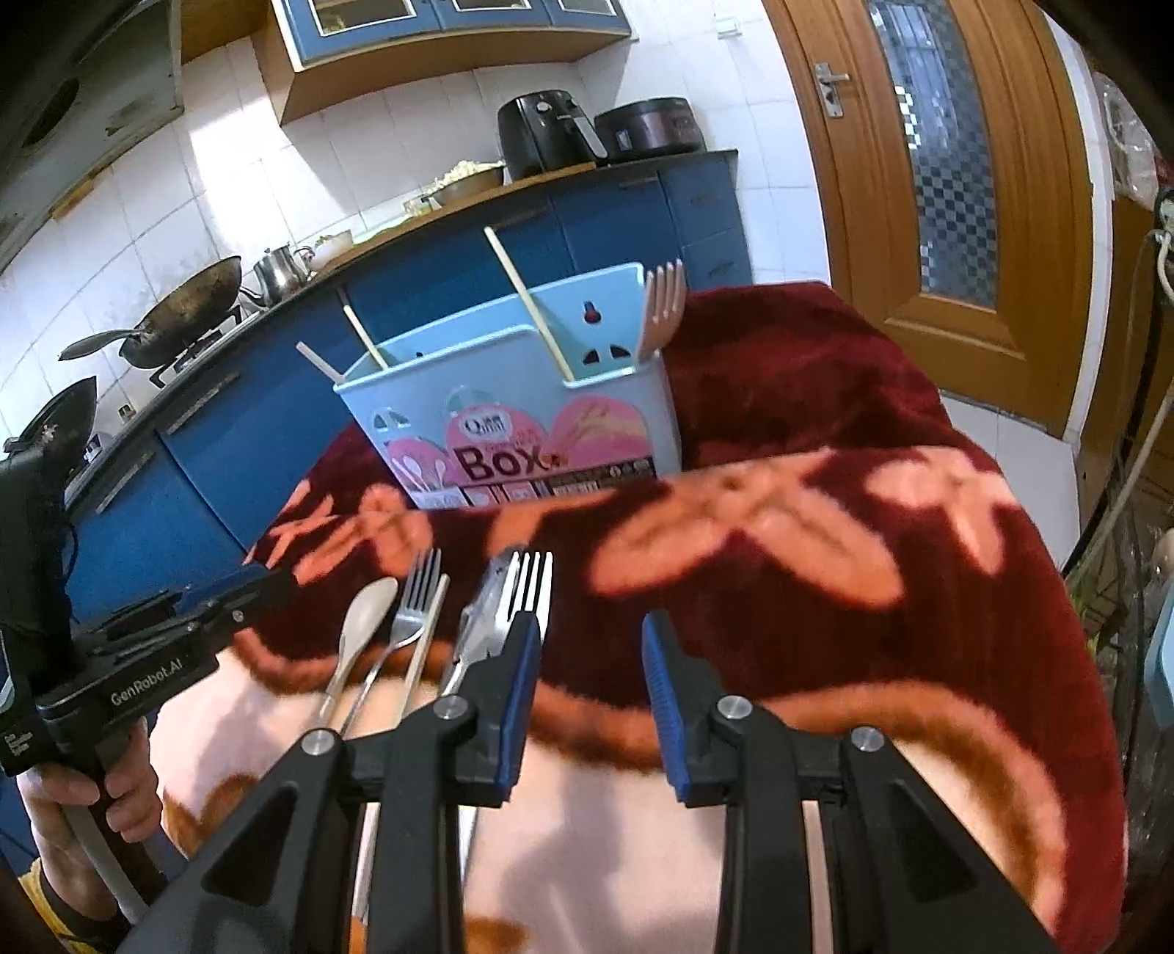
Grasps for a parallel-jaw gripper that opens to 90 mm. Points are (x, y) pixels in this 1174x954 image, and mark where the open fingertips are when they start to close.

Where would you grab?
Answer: [[338, 630], [398, 630]]

